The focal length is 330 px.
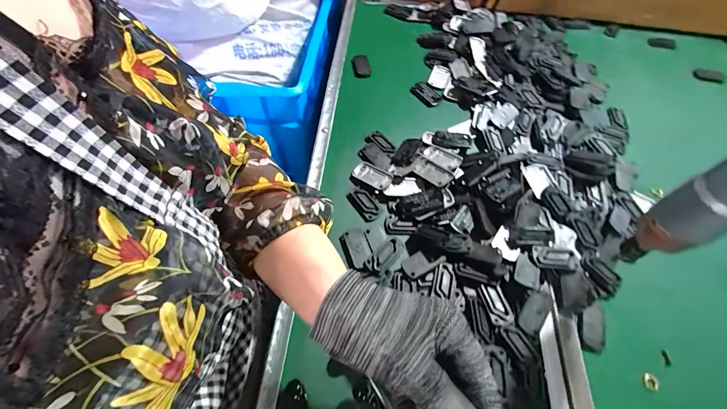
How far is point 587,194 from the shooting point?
0.422 metres

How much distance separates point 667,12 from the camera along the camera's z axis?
1.961ft

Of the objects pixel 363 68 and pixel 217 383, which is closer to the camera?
pixel 217 383

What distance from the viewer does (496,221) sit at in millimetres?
387

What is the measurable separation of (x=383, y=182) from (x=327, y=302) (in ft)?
0.748

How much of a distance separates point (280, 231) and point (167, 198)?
77 millimetres

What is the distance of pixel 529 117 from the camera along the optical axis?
48.4 cm

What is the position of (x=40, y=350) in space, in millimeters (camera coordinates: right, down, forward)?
(-152, 69, 157)

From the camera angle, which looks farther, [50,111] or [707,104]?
[707,104]

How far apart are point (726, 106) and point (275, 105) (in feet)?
2.381

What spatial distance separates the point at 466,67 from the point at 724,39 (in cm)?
54.0

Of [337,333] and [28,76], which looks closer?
[28,76]

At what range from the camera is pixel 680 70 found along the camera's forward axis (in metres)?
0.584

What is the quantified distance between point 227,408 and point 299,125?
0.426 meters

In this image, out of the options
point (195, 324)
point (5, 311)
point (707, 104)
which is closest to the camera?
point (5, 311)

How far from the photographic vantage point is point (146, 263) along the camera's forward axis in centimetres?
18.5

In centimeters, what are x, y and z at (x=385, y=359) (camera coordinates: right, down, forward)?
(1.3, 8.9, 19.3)

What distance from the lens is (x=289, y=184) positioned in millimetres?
285

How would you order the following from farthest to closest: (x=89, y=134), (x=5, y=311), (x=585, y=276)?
(x=585, y=276)
(x=89, y=134)
(x=5, y=311)

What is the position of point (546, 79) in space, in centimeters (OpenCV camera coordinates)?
(28.2, -19.2, 51.3)

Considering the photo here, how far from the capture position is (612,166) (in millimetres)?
431

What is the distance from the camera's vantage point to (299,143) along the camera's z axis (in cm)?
58.8

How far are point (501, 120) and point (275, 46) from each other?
42.4 centimetres
